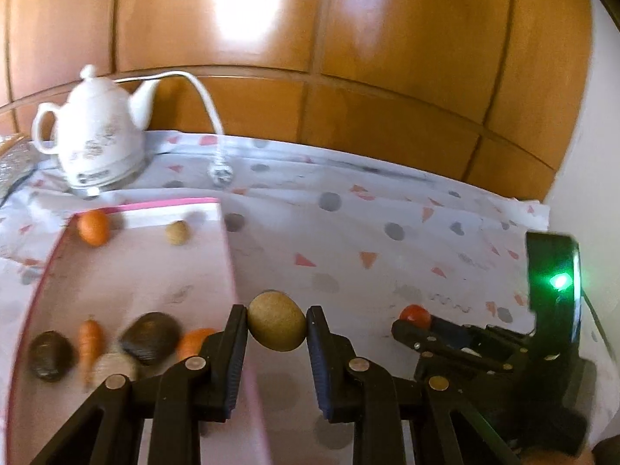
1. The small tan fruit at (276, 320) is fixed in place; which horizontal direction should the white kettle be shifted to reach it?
Right
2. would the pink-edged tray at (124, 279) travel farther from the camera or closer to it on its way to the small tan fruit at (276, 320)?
Closer
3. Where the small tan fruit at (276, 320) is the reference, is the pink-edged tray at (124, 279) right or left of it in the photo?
Left
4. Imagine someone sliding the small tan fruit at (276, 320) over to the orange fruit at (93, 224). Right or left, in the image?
Left
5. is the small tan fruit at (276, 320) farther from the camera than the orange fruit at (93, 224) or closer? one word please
Closer
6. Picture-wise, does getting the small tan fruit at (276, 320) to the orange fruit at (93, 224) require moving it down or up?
Up
